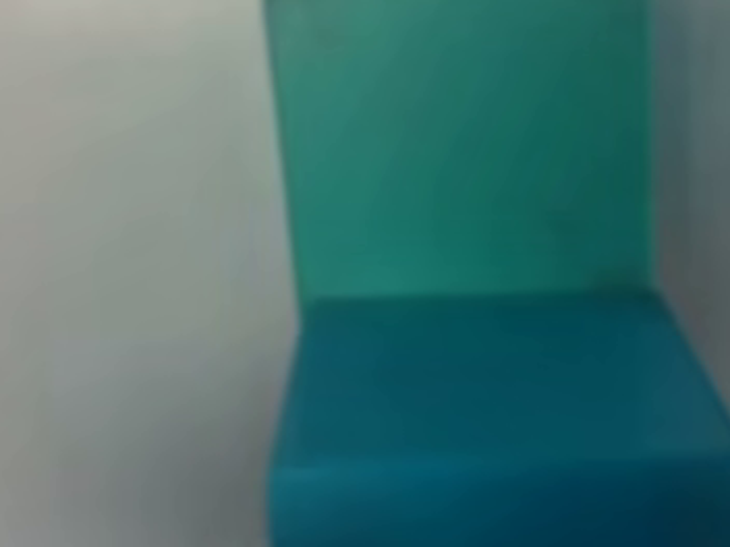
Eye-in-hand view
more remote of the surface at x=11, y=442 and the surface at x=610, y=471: surface at x=11, y=442
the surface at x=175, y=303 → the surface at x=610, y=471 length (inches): 2.9
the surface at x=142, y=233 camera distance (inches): 6.6
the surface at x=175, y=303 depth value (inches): 6.7
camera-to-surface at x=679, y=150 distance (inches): 6.7
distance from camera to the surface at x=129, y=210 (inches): 6.6
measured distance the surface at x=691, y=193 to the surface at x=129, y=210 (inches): 3.0
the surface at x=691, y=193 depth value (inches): 6.7
